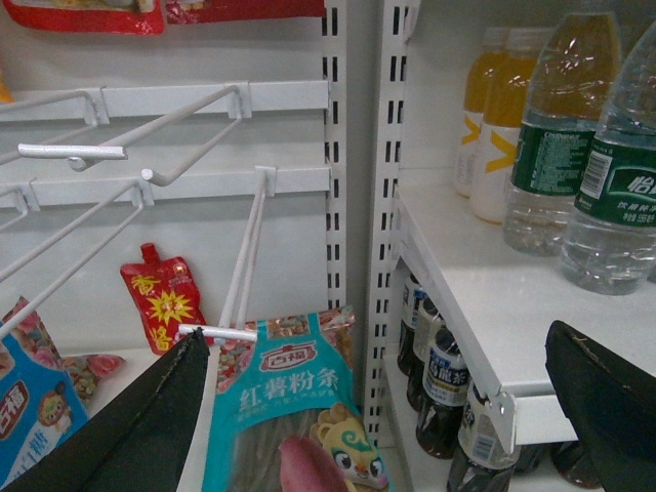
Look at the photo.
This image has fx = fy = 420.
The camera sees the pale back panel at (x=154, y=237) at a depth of twenty-one inches.
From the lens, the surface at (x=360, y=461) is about sixteen inches away.
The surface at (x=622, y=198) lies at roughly eleven inches from the camera.
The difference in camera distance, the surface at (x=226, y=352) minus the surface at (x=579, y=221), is eleven inches.
